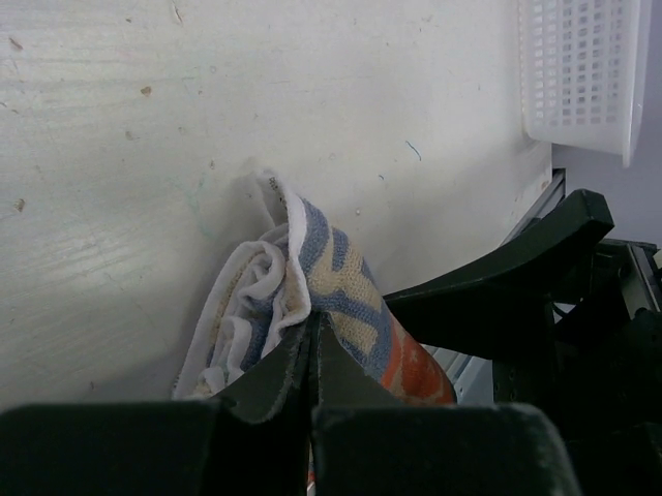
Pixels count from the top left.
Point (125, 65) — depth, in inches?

4.7 inches.

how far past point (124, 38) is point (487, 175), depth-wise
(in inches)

10.5 inches.

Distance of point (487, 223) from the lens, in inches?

15.6 inches.

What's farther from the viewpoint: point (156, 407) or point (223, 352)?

Point (223, 352).

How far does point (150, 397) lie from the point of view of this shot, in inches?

5.3 inches.

